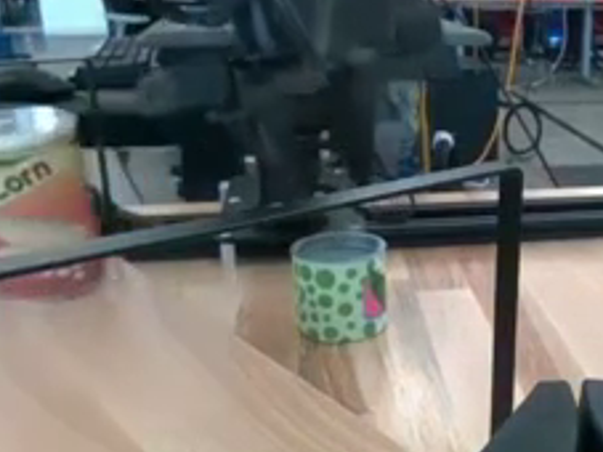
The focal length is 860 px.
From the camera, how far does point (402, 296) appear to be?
65.3cm

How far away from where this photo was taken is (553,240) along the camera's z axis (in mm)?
756

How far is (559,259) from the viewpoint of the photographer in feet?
2.324

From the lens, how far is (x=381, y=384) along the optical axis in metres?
0.517

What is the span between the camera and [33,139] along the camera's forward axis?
1.728ft

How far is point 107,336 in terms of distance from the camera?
0.498m

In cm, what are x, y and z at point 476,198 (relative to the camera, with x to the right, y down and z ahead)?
(17.4, -2.8, 84.4)

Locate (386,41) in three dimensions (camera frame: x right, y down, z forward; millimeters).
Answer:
(50, -105, 502)

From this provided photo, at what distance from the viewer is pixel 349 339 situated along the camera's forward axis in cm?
58.4

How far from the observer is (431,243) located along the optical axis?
76.3cm

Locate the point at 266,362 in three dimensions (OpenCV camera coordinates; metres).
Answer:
(-0.015, 0.070, 0.451)

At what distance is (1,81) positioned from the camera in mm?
1183

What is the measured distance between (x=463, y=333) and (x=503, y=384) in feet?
0.919
